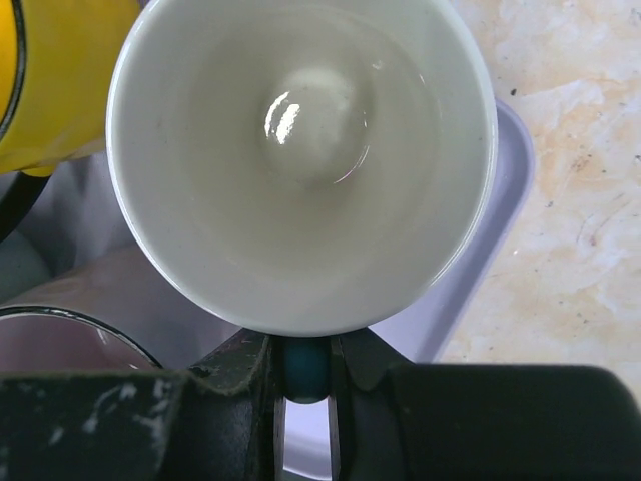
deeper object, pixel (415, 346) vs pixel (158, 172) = pixel (415, 346)
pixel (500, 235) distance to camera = 0.18 m
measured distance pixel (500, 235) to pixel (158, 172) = 0.15 m
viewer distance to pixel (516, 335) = 0.21 m
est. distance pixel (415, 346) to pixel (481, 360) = 0.04 m
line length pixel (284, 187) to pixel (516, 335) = 0.15 m
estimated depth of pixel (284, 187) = 0.15 m
